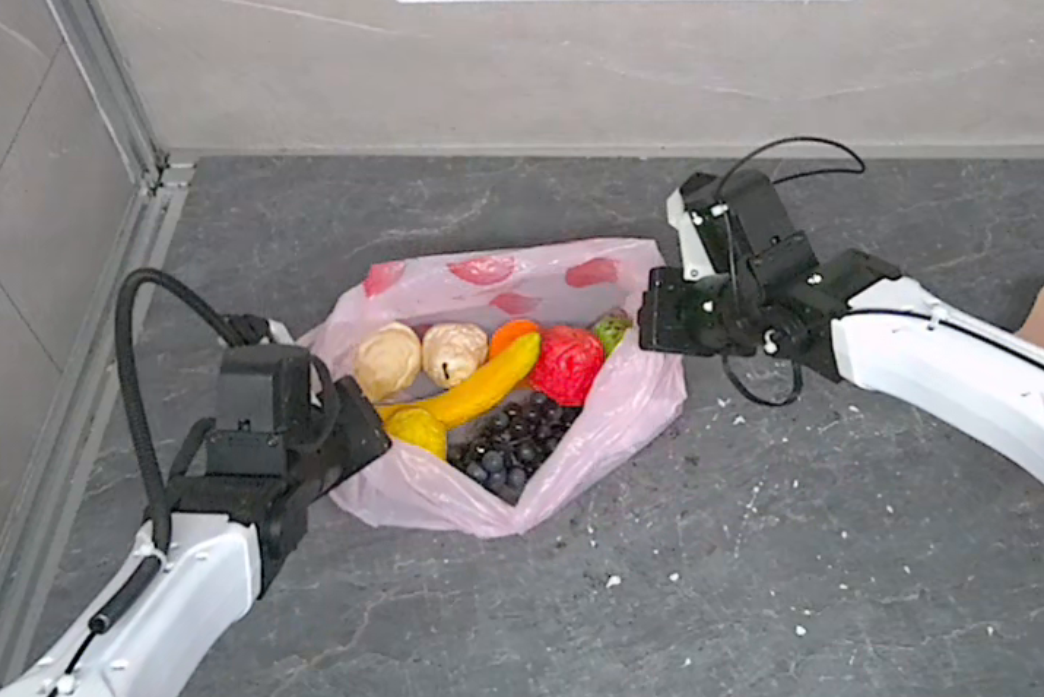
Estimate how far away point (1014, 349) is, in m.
0.59
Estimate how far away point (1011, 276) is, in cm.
113.1
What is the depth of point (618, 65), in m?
1.17
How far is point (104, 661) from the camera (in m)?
0.48
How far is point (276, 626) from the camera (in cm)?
88.8
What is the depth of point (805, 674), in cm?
86.4
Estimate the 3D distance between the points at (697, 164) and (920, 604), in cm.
53.8
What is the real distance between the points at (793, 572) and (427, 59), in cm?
65.4
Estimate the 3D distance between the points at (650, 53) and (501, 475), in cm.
49.1
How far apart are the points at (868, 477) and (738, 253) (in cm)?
35.0
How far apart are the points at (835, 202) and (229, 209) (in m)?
0.68
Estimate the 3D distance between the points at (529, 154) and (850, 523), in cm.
54.6
